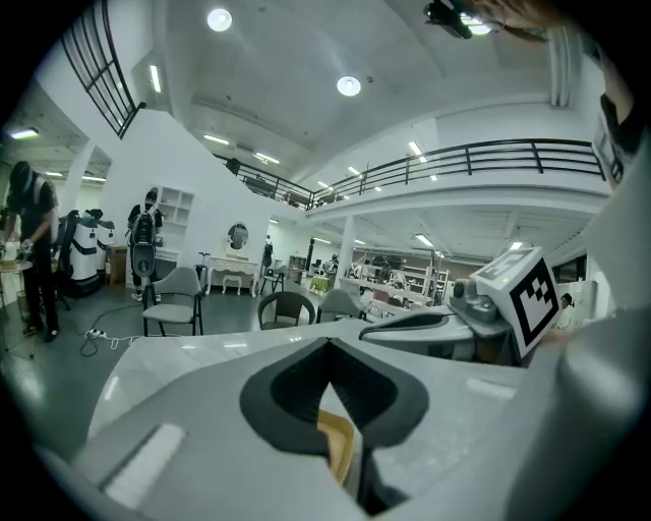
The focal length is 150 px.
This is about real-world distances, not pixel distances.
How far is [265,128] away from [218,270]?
5.58 m

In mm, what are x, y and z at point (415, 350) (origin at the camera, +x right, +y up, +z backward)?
(76, -76, -112)

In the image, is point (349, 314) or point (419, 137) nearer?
point (349, 314)

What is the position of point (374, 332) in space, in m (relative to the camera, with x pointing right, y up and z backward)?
(0.048, -0.070, -0.145)

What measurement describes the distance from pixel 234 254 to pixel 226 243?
0.29 meters

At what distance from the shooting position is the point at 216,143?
15.866 feet

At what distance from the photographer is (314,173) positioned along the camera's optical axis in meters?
5.76

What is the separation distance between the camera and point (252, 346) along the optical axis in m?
0.48

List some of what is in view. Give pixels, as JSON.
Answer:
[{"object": "standing person", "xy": [31, 244]}]

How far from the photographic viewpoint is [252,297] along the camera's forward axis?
9.830 ft

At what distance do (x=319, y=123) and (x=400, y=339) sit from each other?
20.301ft

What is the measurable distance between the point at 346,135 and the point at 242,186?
361.8 centimetres

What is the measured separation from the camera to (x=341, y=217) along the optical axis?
403.1 centimetres

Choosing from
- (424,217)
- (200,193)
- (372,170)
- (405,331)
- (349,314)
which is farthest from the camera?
(372,170)

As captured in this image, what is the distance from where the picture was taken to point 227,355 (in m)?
0.39

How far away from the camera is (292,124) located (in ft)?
13.97

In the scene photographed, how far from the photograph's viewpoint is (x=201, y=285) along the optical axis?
7.654 ft

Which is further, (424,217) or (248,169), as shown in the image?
(248,169)
